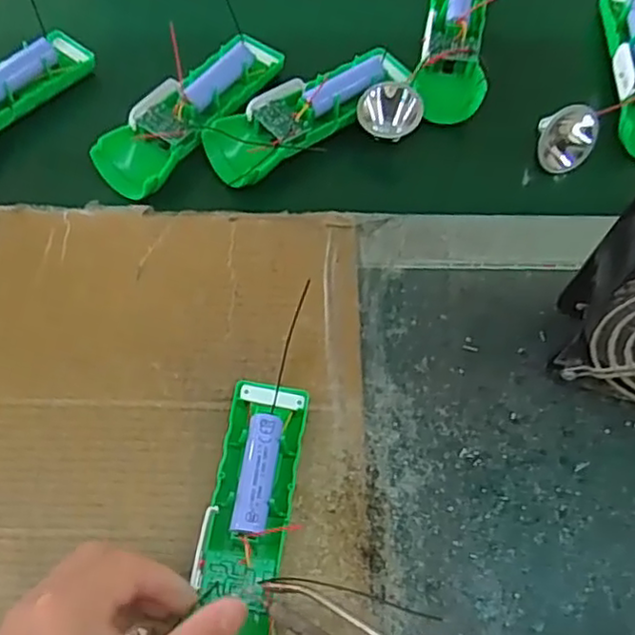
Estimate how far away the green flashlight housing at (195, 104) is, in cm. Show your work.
Endpoints: (107, 185), (258, 41)
Real size ≈ 14.5 cm
Size in the image = √((258 - 107)² + (185 - 41)²) = 209 px
Focal length ≈ 660 px
Distance = focal length · real size / size in the image = 660 · 14.5 / 209 = 45.8 cm
